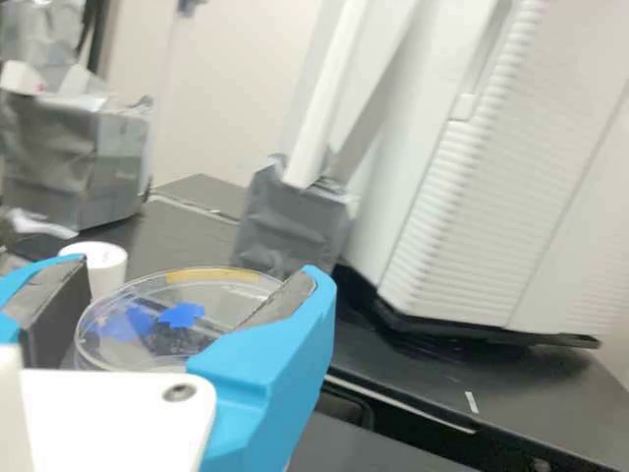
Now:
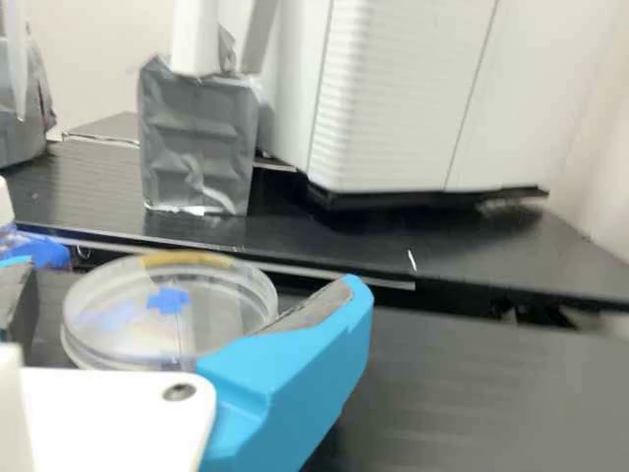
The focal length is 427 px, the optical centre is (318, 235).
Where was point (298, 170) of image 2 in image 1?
[369, 282]
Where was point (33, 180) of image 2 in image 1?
[128, 240]
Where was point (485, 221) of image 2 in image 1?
[537, 364]
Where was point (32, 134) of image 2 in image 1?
[134, 197]
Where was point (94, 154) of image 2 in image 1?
[178, 219]
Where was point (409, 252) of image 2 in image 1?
[467, 391]
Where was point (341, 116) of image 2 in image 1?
[425, 248]
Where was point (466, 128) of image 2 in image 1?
[535, 275]
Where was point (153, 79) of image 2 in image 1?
[265, 183]
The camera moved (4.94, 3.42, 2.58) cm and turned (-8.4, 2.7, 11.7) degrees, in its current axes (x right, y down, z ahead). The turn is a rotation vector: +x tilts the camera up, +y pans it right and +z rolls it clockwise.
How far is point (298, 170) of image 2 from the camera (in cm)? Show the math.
Same point in image 1: (369, 282)
Lens distortion: small
With the camera's turn undone = (369, 282) rotated by (8.4, -2.7, -11.7) degrees = (351, 210)
Disparity in x = 351 − 298 = 53 px
Pixels from centre = 351 − 318 = 33 px
Depth = (focal length × move right − pixels from centre × move ahead) / disparity = (427 × 4.94 − 33 × 2.58) / 53 = (2109.38 − 85.14) / 53 = 2024.24 / 53 = 38.2 cm
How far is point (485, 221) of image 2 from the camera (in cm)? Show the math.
Same point in image 1: (537, 364)
Lens distortion: small
With the camera's turn undone = (537, 364) rotated by (8.4, -2.7, -11.7) degrees = (521, 254)
Disparity in x = 521 − 485 = 36 px
Pixels from centre = 521 − 318 = 203 px
Depth = (focal length × move right − pixels from centre × move ahead) / disparity = (427 × 4.94 − 203 × 2.58) / 36 = (2109.38 − 523.74) / 36 = 1585.64 / 36 = 44.0 cm
